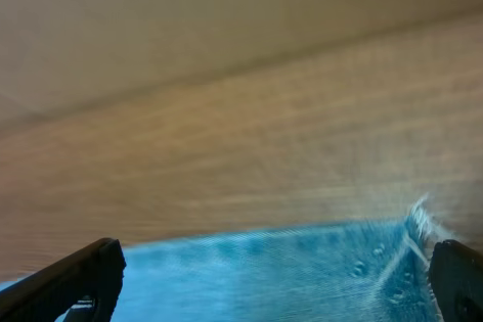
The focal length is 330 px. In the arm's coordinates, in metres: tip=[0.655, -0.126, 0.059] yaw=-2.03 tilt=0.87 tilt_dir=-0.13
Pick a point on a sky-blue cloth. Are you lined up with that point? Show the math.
Sky-blue cloth: at (337, 271)
Spot straight below the gripper: (326, 262)
Offset right in the image ≈ 0.004 m
Offset up in the image ≈ -0.004 m
Image right, in the arm's axes = (cos(yaw), sin(yaw)) = (cos(-2.03), sin(-2.03)) = (-0.443, -0.896)
Image up, in the arm's axes = (-sin(yaw), cos(yaw)) = (0.896, -0.443)
Move = offset right × image right + offset up × image up = 0.004 × (-0.443, -0.896) + (-0.004) × (0.896, -0.443) = (-0.005, -0.002) m
Target = tip + move = (0.655, -0.126) + (-0.005, -0.002) = (0.650, -0.128) m
Distance to move = √((-0.005)² + (-0.002)²) = 0.005 m
Lined up (within 0.02 m)? 0.005 < 0.02, so yes
